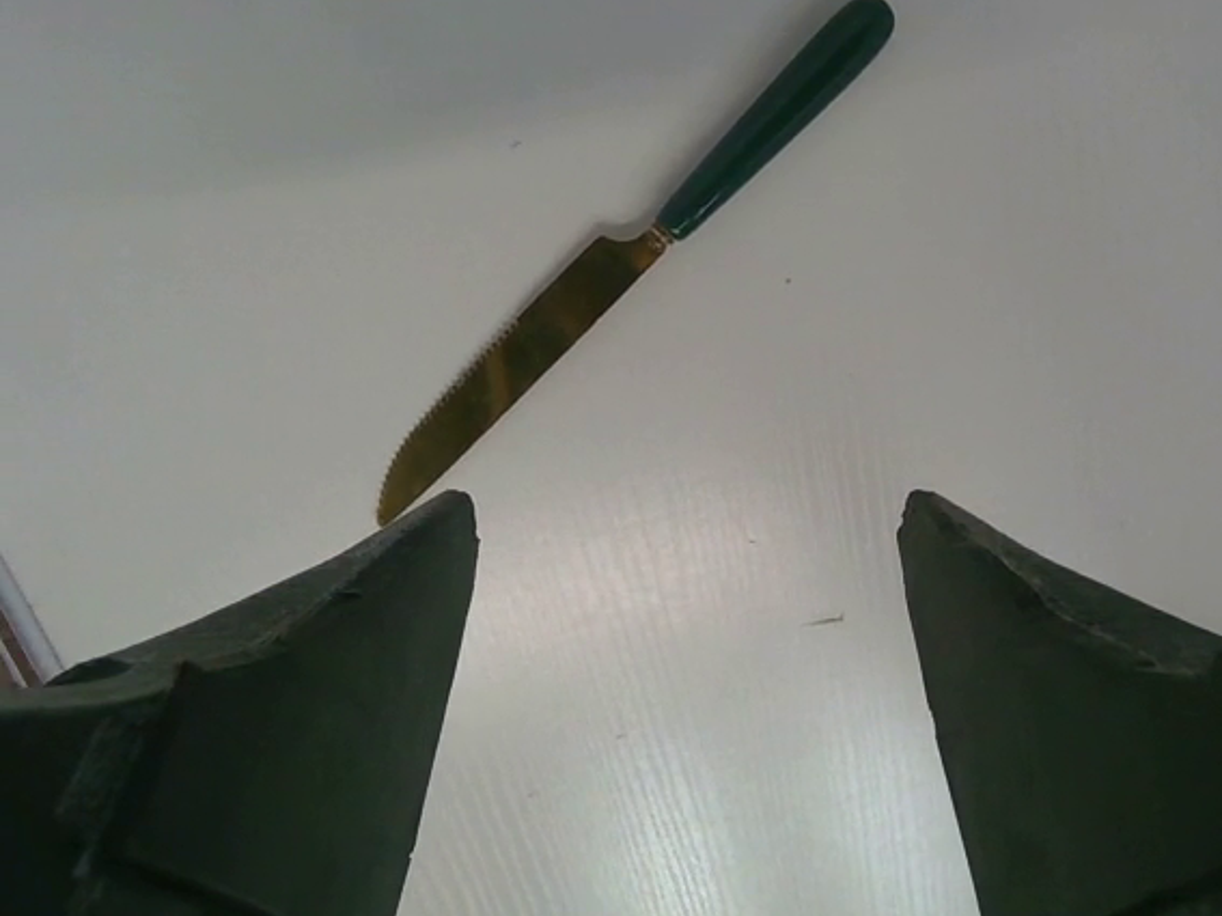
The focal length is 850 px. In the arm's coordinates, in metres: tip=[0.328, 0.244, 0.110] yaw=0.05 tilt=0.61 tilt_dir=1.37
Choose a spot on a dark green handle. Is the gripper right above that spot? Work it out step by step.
Dark green handle: pixel (858, 29)
Where the gripper would land: (627, 369)
Gap right in the image ≈ 0.061 m
Gap up in the image ≈ 0.090 m
Image right, in the arm's axes = (cos(yaw), sin(yaw)) = (cos(0.05), sin(0.05)) = (0.999, 0.050)
Image up, in the arm's axes = (-sin(yaw), cos(yaw)) = (-0.050, 0.999)
Move = gap right × image right + gap up × image up = 0.061 × (0.999, 0.050) + 0.090 × (-0.050, 0.999) = (0.056, 0.093) m
Target = tip + move = (0.328, 0.244) + (0.056, 0.093) = (0.384, 0.337) m
Length of the move = √(0.056² + 0.093²) = 0.109 m
Lined up (within 0.02 m)? 0.109 ≥ 0.02, so no
